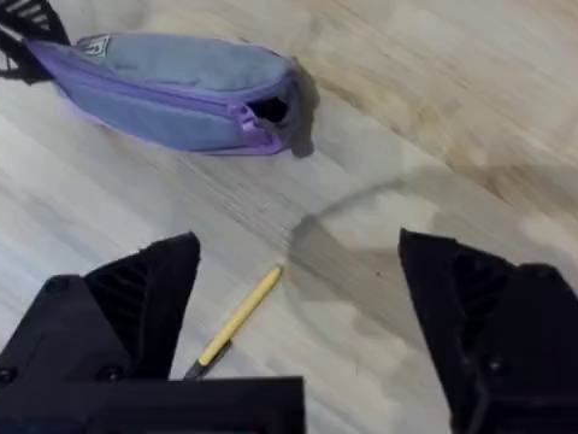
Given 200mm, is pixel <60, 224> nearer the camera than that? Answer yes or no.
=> No
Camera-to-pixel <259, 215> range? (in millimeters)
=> 382
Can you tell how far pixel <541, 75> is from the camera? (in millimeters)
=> 325
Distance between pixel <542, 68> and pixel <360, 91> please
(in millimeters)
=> 135
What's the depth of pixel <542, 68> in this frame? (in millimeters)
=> 324
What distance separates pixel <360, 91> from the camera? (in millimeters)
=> 355
